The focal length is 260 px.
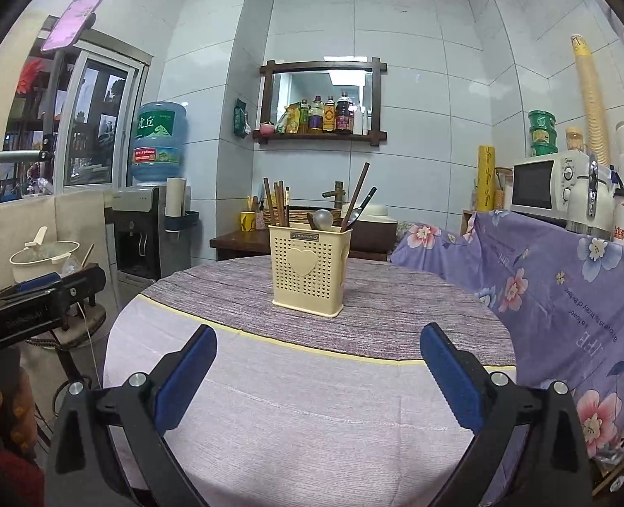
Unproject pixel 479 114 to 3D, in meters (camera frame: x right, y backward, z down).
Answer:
(1.024, -1.145, -0.856)

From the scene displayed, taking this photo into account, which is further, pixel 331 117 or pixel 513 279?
pixel 331 117

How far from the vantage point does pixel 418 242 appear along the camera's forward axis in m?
0.946

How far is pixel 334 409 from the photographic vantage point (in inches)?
9.29

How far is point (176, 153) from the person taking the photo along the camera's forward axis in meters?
1.042

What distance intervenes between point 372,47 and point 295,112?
2.245ft

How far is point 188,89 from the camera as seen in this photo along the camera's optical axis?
3.461 feet

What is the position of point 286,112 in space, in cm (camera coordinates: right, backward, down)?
(-15.1, -131.5, -81.7)

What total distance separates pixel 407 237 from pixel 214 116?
1.069 m

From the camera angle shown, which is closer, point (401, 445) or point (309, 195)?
point (401, 445)

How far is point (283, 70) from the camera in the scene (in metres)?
1.293

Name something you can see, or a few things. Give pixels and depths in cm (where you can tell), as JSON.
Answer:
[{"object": "microwave", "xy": [541, 184]}, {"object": "cream perforated utensil holder", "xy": [308, 270], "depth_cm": 44.7}, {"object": "round table", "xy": [275, 400], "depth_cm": 24.7}, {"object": "purple flowered cloth", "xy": [566, 300]}]

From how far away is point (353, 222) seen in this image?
1.495 feet

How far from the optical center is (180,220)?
99.5cm

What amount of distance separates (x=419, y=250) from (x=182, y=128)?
1.240 metres

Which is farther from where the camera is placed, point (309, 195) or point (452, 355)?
point (309, 195)

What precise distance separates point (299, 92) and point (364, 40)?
0.575 meters

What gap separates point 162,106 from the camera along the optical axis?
2.881 feet
